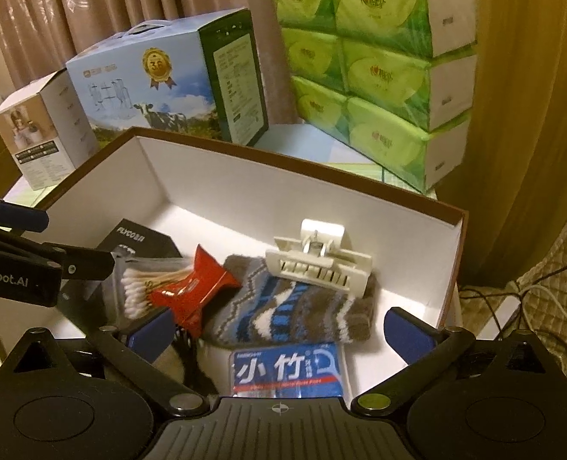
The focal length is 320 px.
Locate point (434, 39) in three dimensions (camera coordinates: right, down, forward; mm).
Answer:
(133, -168, 223)

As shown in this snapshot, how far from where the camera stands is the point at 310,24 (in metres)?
0.34

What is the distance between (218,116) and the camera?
1.195 feet

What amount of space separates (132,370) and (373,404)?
0.06m

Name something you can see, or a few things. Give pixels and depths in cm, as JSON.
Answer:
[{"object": "blue dental floss pack", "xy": [287, 369], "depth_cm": 21.0}, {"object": "white plastic clip", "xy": [319, 264], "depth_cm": 23.5}, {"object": "red packet", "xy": [191, 290], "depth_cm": 24.4}]

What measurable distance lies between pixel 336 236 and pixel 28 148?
53.7 centimetres

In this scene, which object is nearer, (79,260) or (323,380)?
(79,260)

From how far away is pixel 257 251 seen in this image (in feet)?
1.07

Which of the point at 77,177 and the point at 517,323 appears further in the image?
the point at 517,323

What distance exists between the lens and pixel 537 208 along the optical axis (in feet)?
1.78

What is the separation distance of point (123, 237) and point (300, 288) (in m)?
0.19

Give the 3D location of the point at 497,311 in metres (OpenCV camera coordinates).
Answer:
(0.374, 0.141, 0.458)

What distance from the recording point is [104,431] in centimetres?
4.2

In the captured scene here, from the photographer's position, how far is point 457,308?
0.844ft

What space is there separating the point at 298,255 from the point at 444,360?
176 millimetres

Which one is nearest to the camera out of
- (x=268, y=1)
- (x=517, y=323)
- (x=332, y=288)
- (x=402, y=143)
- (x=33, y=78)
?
(x=332, y=288)

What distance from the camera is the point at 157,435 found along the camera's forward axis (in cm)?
4.5

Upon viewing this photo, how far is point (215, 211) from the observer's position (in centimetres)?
34.5
